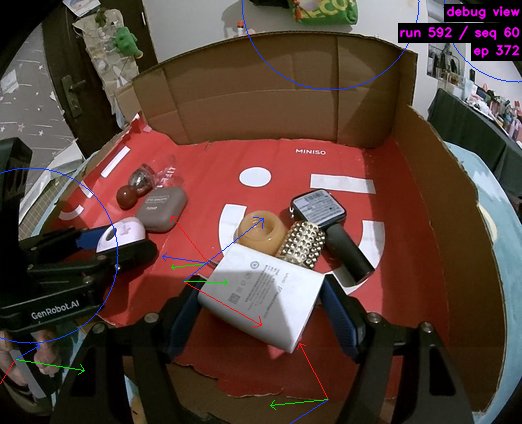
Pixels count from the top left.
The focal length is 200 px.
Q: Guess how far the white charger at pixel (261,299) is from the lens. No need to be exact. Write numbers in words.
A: nine centimetres
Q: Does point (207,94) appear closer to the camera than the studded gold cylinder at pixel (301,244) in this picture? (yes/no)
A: no
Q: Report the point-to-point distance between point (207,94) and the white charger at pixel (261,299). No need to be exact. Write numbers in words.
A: twenty-four centimetres
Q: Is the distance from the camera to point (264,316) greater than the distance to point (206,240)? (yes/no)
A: no
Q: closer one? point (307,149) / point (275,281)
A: point (275,281)
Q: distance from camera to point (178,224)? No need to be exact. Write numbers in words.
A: seventeen centimetres
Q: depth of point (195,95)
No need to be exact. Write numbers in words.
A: twenty-one centimetres
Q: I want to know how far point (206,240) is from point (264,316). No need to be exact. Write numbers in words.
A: nine centimetres
